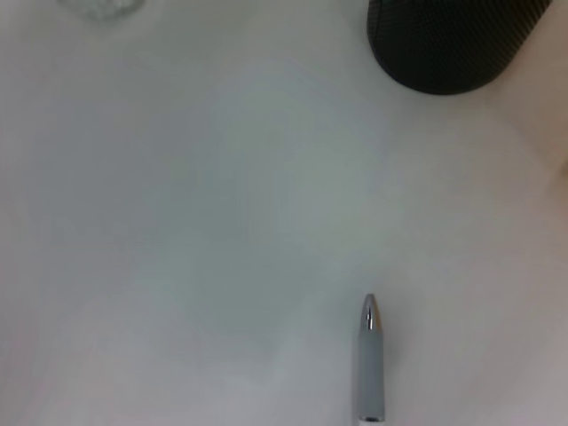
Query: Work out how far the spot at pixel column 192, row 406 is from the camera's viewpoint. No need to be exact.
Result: The camera is 26 cm from the spot at pixel column 192, row 406.
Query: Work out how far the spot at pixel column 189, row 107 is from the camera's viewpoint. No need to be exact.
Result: The camera is 29 cm from the spot at pixel column 189, row 107.
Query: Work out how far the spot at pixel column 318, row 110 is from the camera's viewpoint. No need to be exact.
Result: The camera is 29 cm from the spot at pixel column 318, row 110.
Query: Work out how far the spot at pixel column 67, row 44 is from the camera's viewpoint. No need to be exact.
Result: The camera is 31 cm from the spot at pixel column 67, row 44.
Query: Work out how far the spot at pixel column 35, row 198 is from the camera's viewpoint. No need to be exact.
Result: The camera is 29 cm from the spot at pixel column 35, row 198.
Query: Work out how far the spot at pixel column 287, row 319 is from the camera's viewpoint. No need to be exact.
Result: The camera is 26 cm from the spot at pixel column 287, row 319.
